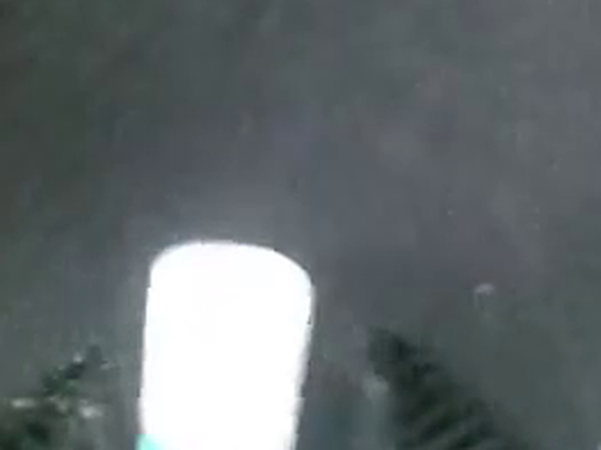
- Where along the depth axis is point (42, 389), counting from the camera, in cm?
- Estimated at 12.0 cm.
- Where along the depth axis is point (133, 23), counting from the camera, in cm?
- Estimated at 12.7 cm.
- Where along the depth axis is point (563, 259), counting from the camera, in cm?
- Estimated at 14.5 cm.
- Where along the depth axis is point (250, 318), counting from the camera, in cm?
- Estimated at 12.2 cm.
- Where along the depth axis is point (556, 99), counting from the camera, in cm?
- Estimated at 13.7 cm.
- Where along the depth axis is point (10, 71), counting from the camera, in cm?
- Estimated at 12.8 cm.
